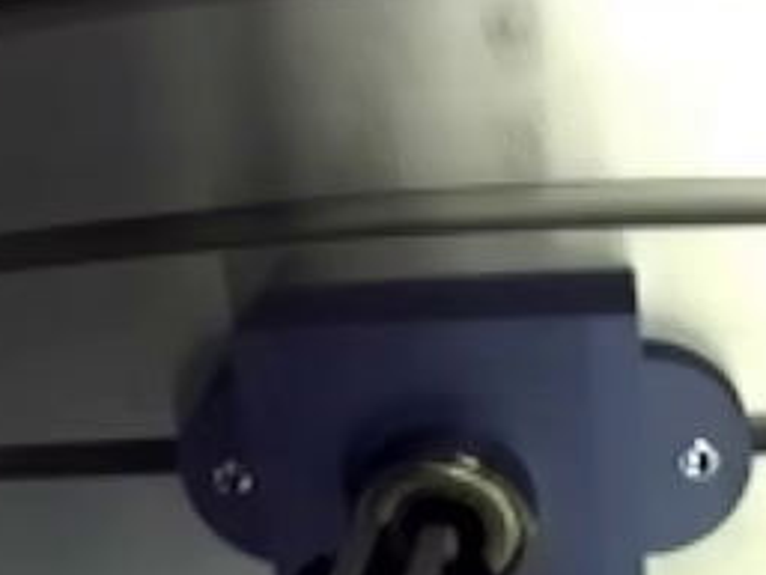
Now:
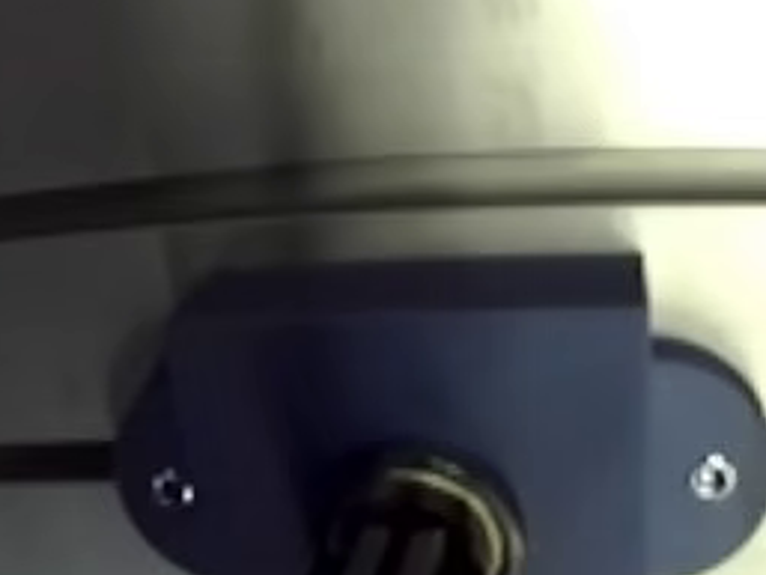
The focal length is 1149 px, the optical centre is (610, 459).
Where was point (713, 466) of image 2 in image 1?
[698, 450]
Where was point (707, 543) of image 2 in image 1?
[695, 518]
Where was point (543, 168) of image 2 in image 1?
[550, 197]
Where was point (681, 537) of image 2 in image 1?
[672, 513]
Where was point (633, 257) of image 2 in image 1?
[627, 272]
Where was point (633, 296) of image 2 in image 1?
[627, 306]
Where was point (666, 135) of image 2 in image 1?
[652, 169]
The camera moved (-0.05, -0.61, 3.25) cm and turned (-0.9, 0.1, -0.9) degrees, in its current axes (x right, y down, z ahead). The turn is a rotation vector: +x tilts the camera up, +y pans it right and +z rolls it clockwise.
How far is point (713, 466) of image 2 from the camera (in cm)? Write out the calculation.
Same point in image 1: (698, 450)
Lens distortion: small
Without the rotation = (698, 450) rotated by (0.9, -0.1, 0.9) degrees = (696, 433)
Disparity in y = 433 - 466 = -33 px
Pixels from centre = 433 - 459 = -26 px
Depth = (focal length * move down - pixels from centre * move ahead) / disparity = (1149 * (-0.61) - (-26) * 3.25) / (-33) = (-700.89 - (-84.5)) / (-33) = -616.39 / (-33) = 18.7 cm
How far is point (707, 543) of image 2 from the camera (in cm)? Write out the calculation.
Same point in image 1: (695, 518)
Lens distortion: small
Without the rotation = (695, 518) rotated by (0.9, -0.1, 0.9) degrees = (692, 501)
Disparity in y = 501 - 543 = -42 px
Pixels from centre = 501 - 459 = 42 px
Depth = (focal length * move down - pixels from centre * move ahead) / disparity = (1149 * (-0.61) - 42 * 3.25) / (-42) = (-700.89 - 136.5) / (-42) = -837.39 / (-42) = 19.9 cm
